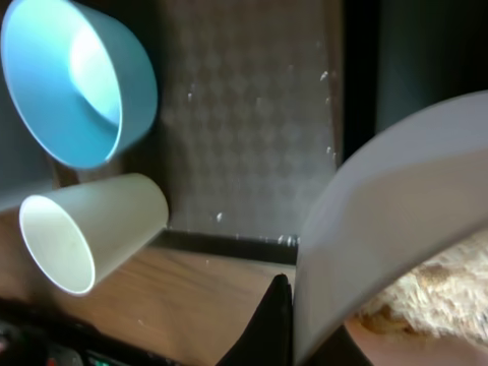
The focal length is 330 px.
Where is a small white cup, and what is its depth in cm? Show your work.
Location: (90, 223)
Edges: (66, 188), (125, 259)
Size in the image = sqrt((125 - 66)^2 + (259 - 188)^2) = 92 px
Physical size: about 6.6 cm
Depth = focal length * physical size / size in the image = 330 * 6.6 / 92 = 23.7 cm
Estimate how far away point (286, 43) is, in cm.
20.1
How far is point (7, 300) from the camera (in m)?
0.510
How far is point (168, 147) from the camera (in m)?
0.267
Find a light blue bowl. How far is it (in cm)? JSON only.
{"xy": [77, 69], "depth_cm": 27.6}
